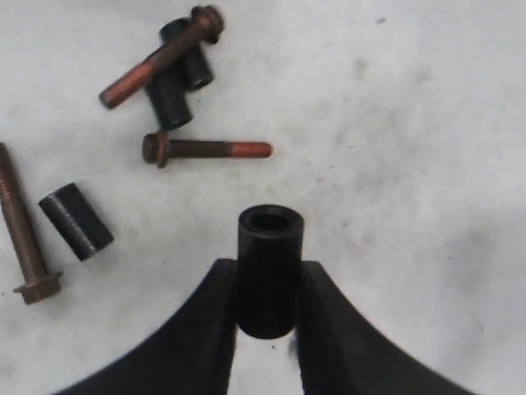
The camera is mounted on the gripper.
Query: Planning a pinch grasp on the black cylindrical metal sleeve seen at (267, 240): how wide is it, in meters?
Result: 0.016 m.
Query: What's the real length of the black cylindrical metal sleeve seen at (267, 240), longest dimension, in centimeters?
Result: 3.7 cm.
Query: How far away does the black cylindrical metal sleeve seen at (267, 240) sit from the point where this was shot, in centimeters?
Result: 10.1 cm.
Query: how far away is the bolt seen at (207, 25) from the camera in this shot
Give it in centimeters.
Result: 19.9 cm.
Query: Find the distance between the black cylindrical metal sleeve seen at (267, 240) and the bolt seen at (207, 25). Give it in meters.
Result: 0.136 m.
